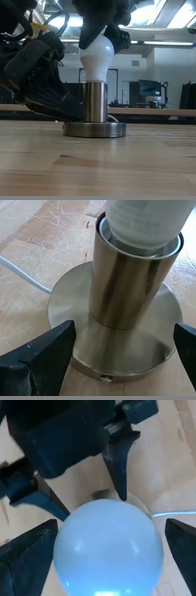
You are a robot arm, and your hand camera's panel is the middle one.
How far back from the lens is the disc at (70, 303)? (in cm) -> 13.0 cm
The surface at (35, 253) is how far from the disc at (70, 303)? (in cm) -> 6.9 cm
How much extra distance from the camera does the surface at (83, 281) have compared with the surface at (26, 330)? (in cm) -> 2.5 cm
